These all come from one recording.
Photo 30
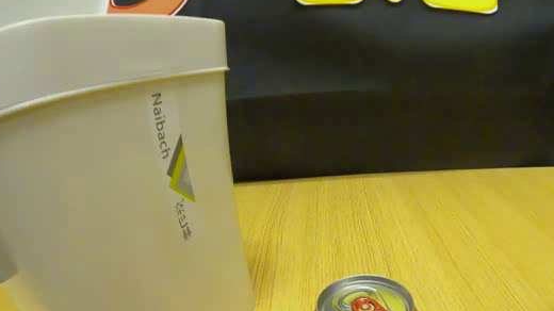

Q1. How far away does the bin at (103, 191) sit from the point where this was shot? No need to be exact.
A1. 165 millimetres

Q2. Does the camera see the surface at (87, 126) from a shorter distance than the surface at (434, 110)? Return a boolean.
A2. true

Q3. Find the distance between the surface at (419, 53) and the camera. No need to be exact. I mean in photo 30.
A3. 507 millimetres

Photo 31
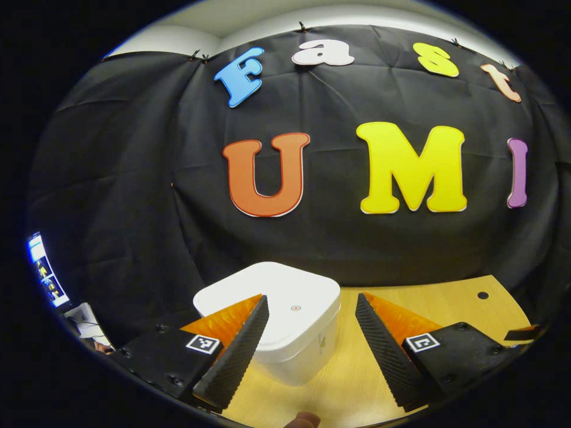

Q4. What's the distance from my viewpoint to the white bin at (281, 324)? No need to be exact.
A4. 205 millimetres

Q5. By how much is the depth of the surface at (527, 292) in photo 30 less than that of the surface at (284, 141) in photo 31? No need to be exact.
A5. 331 millimetres

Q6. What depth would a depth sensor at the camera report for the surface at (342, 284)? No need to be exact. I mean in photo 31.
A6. 606 millimetres

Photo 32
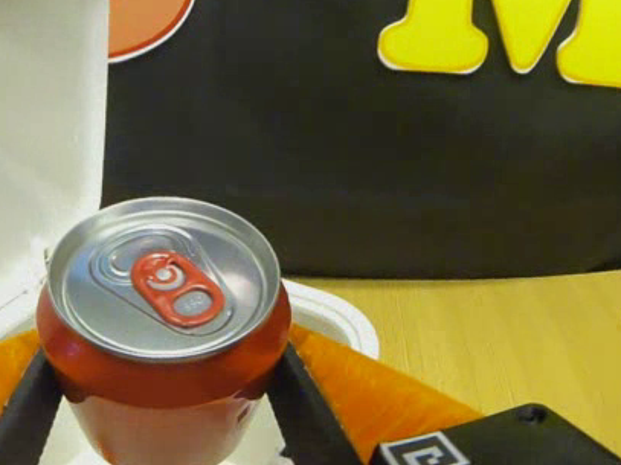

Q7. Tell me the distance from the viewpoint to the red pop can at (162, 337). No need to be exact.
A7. 102 millimetres

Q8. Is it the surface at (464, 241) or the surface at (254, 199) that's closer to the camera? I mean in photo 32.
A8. the surface at (254, 199)

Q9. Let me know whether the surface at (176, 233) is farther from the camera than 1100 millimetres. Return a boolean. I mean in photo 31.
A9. false

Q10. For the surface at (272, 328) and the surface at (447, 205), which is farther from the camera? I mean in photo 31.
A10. the surface at (447, 205)

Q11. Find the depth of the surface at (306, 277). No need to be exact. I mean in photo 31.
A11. 317 millimetres

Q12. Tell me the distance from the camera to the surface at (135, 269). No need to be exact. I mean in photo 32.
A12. 110 millimetres

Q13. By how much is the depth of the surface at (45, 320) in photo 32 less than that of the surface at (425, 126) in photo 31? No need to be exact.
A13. 284 millimetres

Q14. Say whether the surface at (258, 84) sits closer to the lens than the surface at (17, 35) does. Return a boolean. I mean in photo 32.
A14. false

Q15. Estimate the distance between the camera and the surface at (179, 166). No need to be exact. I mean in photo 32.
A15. 483 millimetres

